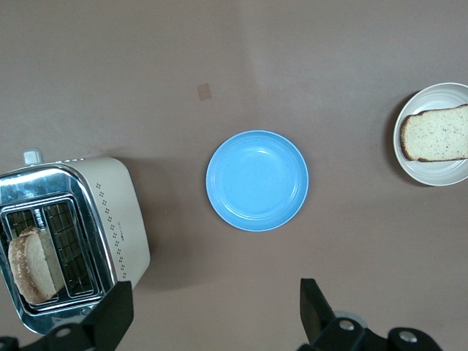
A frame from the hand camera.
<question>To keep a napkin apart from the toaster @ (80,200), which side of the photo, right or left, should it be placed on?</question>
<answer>right</answer>
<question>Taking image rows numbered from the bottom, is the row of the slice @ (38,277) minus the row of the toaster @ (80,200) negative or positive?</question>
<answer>negative</answer>
